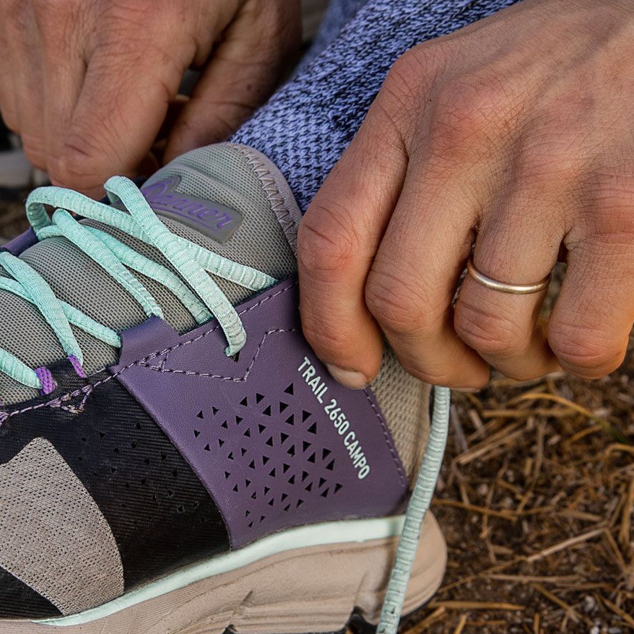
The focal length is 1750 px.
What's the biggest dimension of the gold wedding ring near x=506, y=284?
0.021 m
